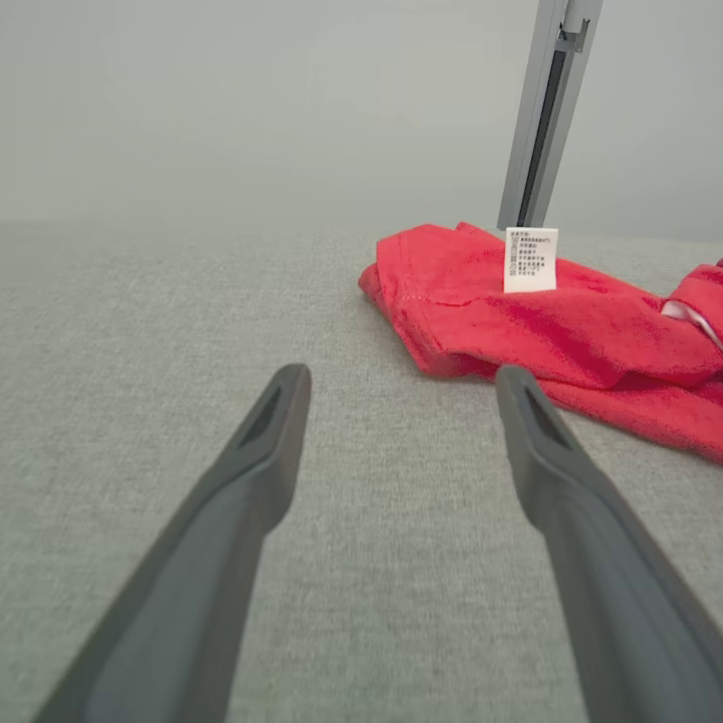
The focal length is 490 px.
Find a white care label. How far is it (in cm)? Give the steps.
Position in the image: (528, 242)
Endpoints: (505, 259), (556, 261)
Apparent size = √((556 - 505)² + (261 - 259)²) = 51 px
Actual size ≈ 2.4 cm
Depth = focal length · actual size / apparent size = 490 · 2.4 / 51 = 23.1 cm
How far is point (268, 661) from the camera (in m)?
0.133
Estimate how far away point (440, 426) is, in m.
0.205
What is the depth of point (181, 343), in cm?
23.9
